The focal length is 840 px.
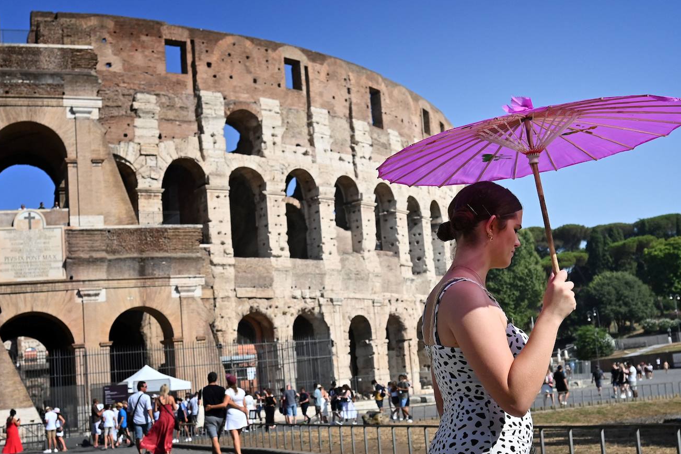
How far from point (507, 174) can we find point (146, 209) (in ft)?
70.6

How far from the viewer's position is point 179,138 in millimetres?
24960

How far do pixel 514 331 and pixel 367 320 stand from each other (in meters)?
26.5

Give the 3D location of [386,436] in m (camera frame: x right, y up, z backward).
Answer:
(0.75, -3.41, -13.60)

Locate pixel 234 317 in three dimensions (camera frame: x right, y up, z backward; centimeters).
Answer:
(-314, -269, -2474)

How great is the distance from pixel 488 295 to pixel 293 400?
17.3m

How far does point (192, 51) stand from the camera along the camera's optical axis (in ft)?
83.9

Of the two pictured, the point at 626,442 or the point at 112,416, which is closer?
the point at 626,442

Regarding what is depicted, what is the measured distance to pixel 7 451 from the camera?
1515 cm

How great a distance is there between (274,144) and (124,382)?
37.1 feet

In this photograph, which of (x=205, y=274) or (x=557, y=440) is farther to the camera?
(x=205, y=274)

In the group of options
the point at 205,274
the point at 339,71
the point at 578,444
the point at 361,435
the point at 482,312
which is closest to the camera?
the point at 482,312

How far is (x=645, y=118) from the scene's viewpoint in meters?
3.12

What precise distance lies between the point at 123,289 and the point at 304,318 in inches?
394

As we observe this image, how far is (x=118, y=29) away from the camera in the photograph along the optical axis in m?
24.5

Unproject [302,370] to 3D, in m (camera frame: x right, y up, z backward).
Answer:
(-1.07, -4.01, -23.44)

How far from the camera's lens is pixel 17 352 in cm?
3826

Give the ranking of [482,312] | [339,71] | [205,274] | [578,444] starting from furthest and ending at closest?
1. [339,71]
2. [205,274]
3. [578,444]
4. [482,312]

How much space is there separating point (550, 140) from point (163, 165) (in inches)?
879

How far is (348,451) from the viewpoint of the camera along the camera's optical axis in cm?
1103

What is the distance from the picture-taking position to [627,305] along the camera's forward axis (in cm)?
6359

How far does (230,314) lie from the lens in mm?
24662
